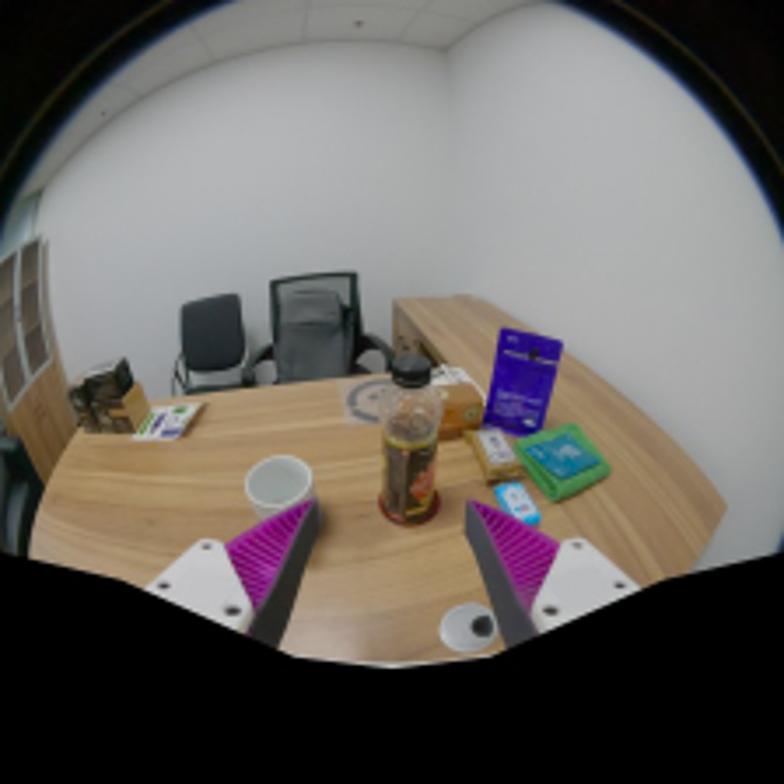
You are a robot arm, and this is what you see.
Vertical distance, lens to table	36.7 cm
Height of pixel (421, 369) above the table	23.1 cm
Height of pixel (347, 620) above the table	0.0 cm
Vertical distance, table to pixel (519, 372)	12.3 cm
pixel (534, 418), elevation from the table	4.4 cm
